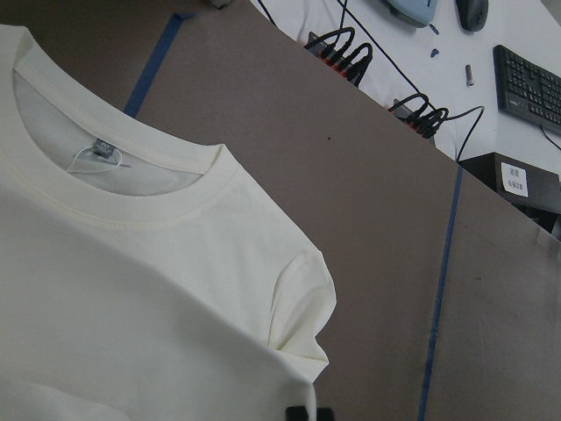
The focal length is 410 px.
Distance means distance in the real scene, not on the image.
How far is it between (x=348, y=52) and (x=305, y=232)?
31.9 cm

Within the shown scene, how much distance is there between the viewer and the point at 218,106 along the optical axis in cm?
36.7

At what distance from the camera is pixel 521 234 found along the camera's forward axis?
0.63 meters

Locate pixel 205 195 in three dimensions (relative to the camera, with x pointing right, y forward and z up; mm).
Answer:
(-64, 346, 15)

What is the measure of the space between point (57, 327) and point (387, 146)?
15.15 inches

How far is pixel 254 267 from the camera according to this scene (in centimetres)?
36.1

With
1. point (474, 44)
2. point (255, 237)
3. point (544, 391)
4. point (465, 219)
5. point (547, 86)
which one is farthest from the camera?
point (547, 86)

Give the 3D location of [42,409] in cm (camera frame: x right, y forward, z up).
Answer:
(-13.3, 22.5, -10.9)

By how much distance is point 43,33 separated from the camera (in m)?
0.29

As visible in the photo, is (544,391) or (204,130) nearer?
(204,130)

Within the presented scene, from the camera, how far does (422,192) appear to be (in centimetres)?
50.8

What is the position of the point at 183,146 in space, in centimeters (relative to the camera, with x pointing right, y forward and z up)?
(-8.1, 34.2, 5.6)

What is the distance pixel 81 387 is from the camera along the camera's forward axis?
0.23 meters

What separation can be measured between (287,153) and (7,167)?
0.762ft

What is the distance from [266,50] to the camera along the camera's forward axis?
0.41m

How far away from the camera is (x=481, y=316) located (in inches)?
21.23

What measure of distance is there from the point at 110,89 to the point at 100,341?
19.2cm

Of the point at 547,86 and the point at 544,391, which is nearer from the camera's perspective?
the point at 544,391

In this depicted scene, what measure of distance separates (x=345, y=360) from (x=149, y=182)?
0.832 ft

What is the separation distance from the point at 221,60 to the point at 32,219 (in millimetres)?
216

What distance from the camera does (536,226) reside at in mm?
654

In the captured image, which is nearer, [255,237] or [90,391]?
[90,391]

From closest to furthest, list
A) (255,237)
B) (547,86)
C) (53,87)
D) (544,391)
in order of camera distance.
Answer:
(53,87) → (255,237) → (544,391) → (547,86)
